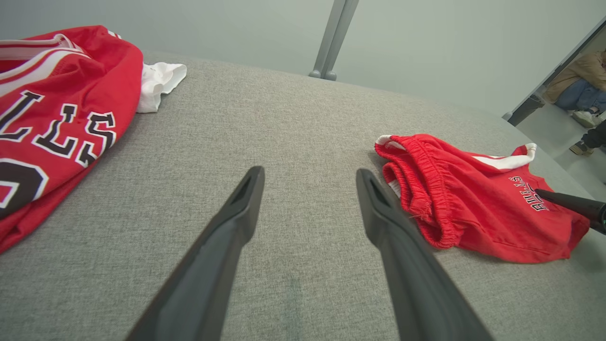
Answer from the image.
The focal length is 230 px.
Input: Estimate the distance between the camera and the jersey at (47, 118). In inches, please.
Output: Its depth is about 6.6 in.
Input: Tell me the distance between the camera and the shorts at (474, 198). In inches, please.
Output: Estimated at 8.3 in.
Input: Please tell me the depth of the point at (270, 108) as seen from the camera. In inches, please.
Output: I'd say 11.1 in.
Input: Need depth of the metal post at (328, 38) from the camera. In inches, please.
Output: 25.1 in from the camera.
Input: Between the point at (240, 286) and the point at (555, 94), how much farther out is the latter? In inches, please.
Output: Close to 76.2 in.
